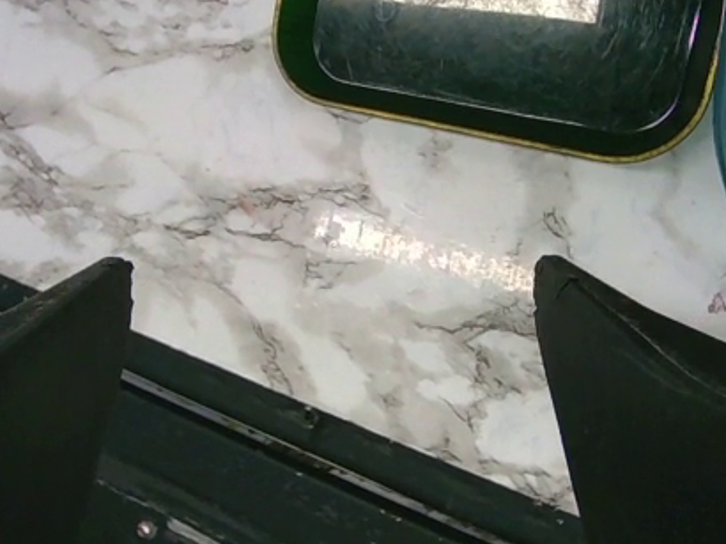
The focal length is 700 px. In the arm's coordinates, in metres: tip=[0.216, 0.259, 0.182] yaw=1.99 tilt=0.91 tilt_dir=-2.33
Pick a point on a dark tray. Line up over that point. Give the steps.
Dark tray: pixel (514, 2)
Spot straight below the gripper: (514, 208)
Error right in the image ≈ 0.001 m
Error up in the image ≈ 0.086 m
Image right, in the arm's axes = (cos(yaw), sin(yaw)) = (cos(1.99), sin(1.99)) = (-0.407, 0.913)
Image up, in the arm's axes = (-sin(yaw), cos(yaw)) = (-0.913, -0.407)
Move = error right · image right + error up · image up = 0.001 · (-0.407, 0.913) + 0.086 · (-0.913, -0.407) = (-0.079, -0.034) m
Target = tip + move = (0.216, 0.259) + (-0.079, -0.034) = (0.137, 0.225) m
Distance to move = √((-0.079)² + (-0.034)²) = 0.086 m
Lined up already (within 0.02 m)? 0.086 ≥ 0.02, so no
